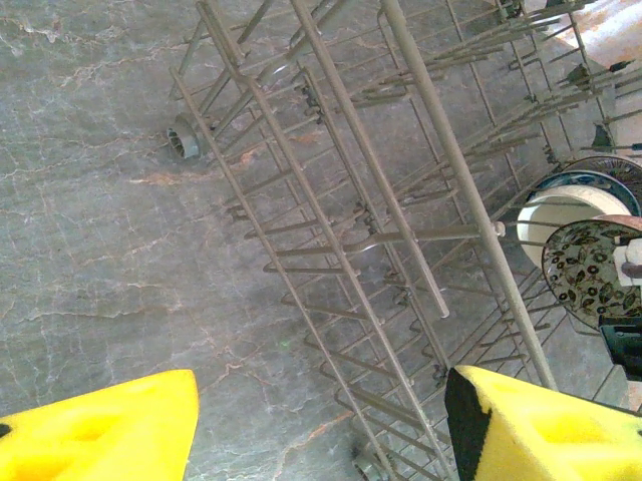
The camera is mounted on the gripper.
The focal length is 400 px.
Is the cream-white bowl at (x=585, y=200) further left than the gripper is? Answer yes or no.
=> no
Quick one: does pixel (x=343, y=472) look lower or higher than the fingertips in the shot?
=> In the shot, pixel (x=343, y=472) appears lower than the fingertips.
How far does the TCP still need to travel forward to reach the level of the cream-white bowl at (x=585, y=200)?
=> It's 29.9 cm.
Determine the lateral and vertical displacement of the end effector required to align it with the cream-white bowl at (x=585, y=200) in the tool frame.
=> Shift 26.0 cm right and 6.0 cm down.
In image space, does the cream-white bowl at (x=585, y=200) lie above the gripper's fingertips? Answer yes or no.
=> Yes.
